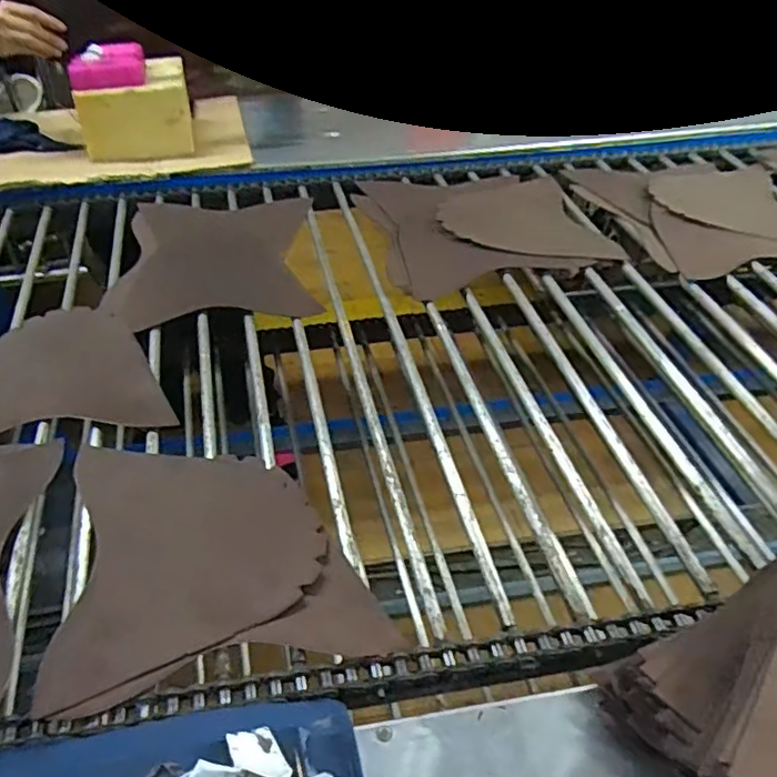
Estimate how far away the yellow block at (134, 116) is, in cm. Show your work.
Endpoints: (75, 109), (190, 109)
True size ≈ 18.7 cm
Size in the image = 190 - 75 = 115 px
Focal length ≈ 630 px
Depth = focal length × true size / size in the image = 630 × 18.7 / 115 = 102.4 cm
